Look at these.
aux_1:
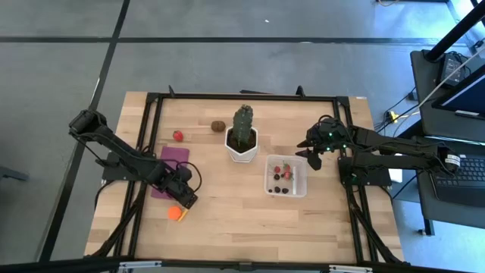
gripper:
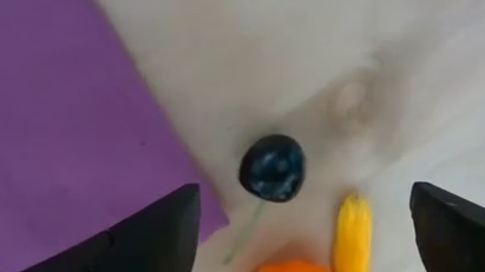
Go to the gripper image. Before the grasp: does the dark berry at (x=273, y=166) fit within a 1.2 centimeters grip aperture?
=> No.
